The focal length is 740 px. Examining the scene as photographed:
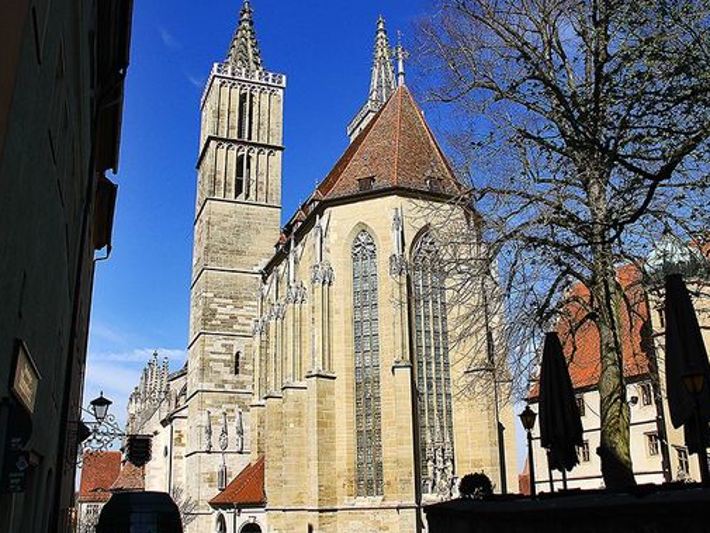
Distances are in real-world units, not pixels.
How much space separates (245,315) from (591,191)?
97.5 feet

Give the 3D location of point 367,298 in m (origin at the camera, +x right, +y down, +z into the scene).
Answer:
(0.45, 1.13, 25.98)

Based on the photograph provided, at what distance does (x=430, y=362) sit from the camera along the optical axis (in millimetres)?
25175

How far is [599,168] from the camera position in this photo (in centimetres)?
1158

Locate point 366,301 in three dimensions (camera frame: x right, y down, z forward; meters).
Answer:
(0.40, 1.23, 25.98)

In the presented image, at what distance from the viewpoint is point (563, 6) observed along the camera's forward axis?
43.9 feet

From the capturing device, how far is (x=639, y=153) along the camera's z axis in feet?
34.8

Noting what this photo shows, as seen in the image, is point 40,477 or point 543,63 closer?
point 40,477

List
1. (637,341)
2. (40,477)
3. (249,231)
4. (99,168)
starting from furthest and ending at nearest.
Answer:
(249,231) > (637,341) > (99,168) > (40,477)

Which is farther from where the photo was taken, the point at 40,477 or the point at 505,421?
the point at 505,421

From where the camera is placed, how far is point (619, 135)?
1068cm

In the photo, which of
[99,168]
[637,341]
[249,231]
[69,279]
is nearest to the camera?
[69,279]

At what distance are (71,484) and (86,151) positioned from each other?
500 inches

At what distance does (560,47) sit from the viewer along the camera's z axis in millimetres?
13678

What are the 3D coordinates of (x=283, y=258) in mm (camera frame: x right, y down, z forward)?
(-3310, -394, 34484)

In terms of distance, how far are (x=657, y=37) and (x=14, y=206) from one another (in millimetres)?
8460

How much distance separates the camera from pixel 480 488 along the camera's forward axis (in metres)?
14.6

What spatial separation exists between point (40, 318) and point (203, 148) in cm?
3656

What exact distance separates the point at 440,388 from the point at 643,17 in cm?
1657

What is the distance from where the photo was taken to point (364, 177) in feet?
89.5

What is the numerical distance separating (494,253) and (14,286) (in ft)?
30.7

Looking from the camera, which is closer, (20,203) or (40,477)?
(20,203)

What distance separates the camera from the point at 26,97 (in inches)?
212
